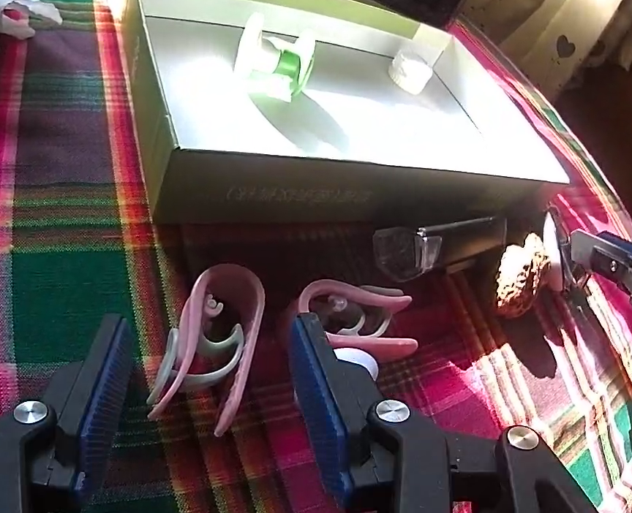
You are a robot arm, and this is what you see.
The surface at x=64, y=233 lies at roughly 128mm from the camera.
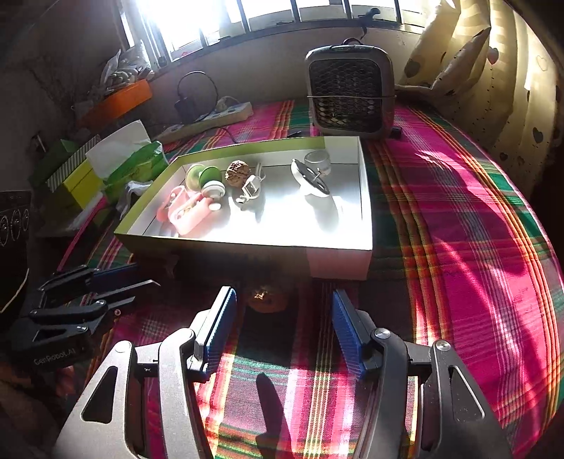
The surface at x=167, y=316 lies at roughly 151mm from the camera.
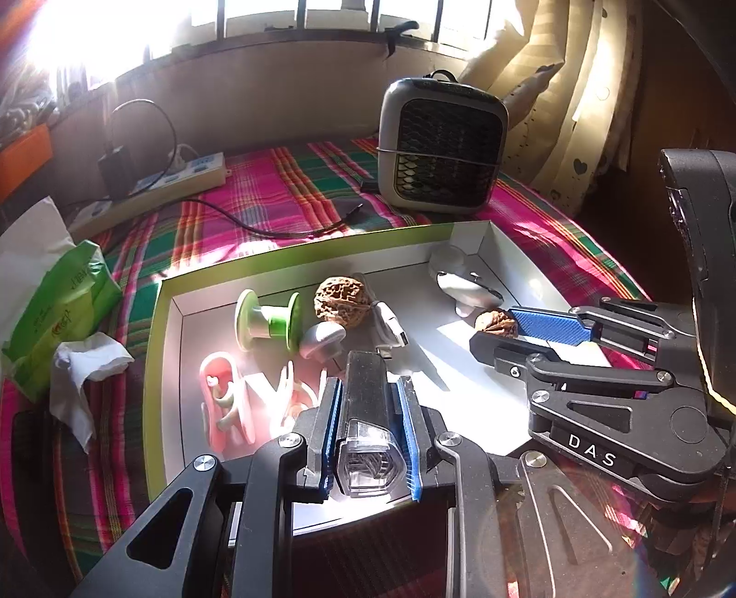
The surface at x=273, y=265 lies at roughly 166mm from the camera.
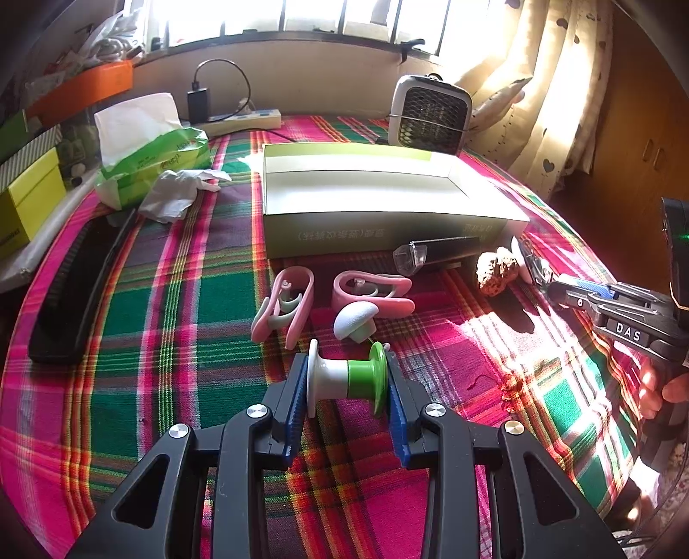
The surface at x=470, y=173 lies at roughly 275mm from the camera.
